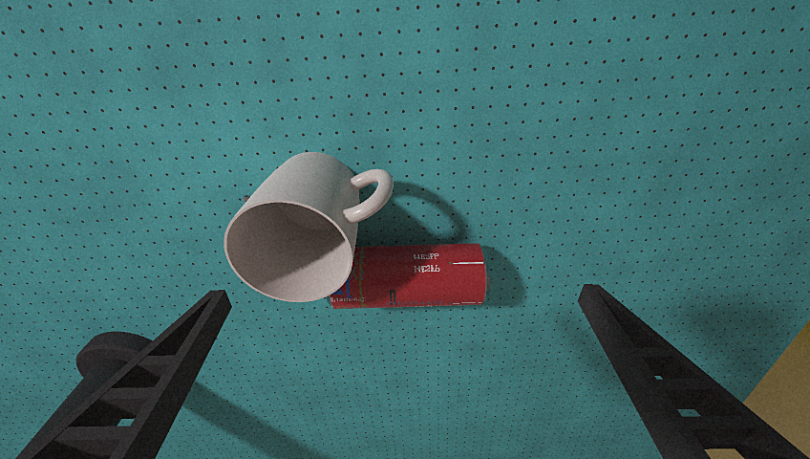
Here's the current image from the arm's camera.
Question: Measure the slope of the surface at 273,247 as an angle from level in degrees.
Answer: 88

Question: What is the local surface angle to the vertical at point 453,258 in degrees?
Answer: 21

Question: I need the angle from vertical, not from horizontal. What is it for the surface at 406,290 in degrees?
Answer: 76

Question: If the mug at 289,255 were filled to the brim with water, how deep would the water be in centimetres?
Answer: 8

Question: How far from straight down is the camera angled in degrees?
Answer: 32

